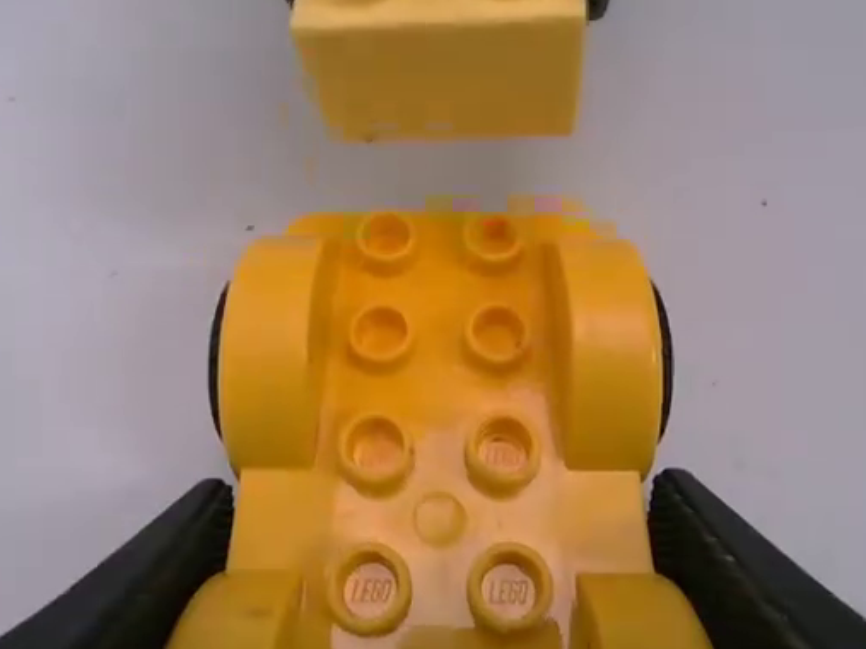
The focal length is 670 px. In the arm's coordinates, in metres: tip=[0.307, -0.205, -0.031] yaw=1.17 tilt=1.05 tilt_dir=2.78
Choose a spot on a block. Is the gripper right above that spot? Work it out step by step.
Block: pixel (443, 60)
Spot straight below the gripper: (443, 514)
Gap right in the picture ≈ 0.003 m
Gap up in the picture ≈ 0.038 m
Picture right, in the arm's axes = (cos(yaw), sin(yaw)) = (cos(1.17), sin(1.17)) = (0.390, 0.921)
Picture up, in the arm's axes = (-sin(yaw), cos(yaw)) = (-0.921, 0.390)
Move = gap right * picture right + gap up * picture up = 0.003 * (0.390, 0.921) + 0.038 * (-0.921, 0.390) = (-0.034, 0.018) m
Goal = tip + move = (0.307, -0.205) + (-0.034, 0.018) = (0.273, -0.187) m
Length of the move = sqrt((-0.034)^2 + 0.018^2) = 0.038 m
Lined up (within 0.02 m)? 0.038 >= 0.02, so no
